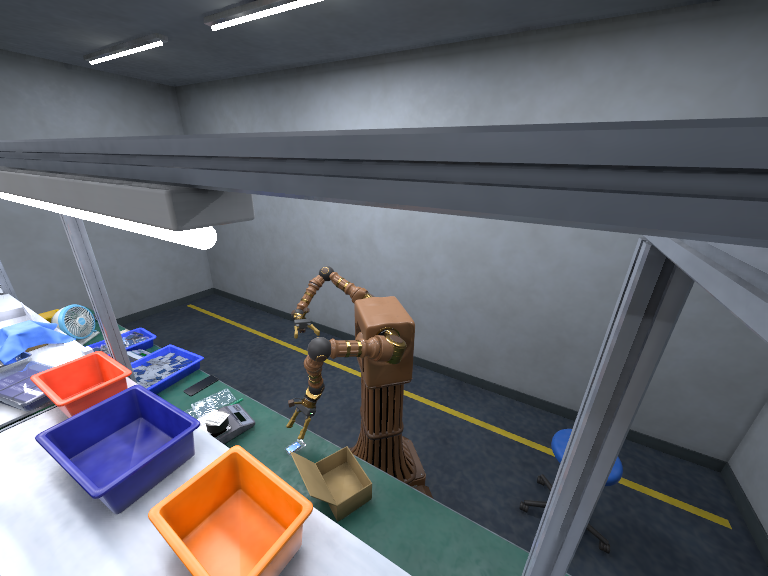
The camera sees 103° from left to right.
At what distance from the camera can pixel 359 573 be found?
2.249 feet

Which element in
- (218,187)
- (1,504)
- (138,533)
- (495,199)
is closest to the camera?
(495,199)

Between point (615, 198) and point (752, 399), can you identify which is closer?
point (615, 198)

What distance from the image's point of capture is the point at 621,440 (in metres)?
0.357

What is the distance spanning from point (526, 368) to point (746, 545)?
1463 mm

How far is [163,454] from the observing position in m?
0.846

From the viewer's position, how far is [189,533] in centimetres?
74.4

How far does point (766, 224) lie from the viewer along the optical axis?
0.101 meters

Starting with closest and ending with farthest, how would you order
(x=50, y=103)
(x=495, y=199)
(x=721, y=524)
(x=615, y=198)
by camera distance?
1. (x=615, y=198)
2. (x=495, y=199)
3. (x=721, y=524)
4. (x=50, y=103)

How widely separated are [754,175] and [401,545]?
52.17 inches

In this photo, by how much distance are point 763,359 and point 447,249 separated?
2.115 meters

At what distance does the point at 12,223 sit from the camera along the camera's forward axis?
113.79 inches

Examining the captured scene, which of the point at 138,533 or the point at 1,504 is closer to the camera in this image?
the point at 138,533

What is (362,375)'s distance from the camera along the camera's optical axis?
5.088 ft

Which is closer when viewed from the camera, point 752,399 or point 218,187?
point 218,187

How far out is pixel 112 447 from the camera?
3.146 feet

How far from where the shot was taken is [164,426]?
1007mm

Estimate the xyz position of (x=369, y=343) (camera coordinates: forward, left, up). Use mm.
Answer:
(1244, 59, -227)

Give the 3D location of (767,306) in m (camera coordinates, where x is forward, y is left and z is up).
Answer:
(0.123, -0.155, -0.007)

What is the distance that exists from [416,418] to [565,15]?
289.3 cm

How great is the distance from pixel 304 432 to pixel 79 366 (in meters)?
0.902

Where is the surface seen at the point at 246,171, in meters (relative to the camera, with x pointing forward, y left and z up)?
(0.216, 0.098, 0.083)

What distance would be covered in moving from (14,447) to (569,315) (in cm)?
296.9
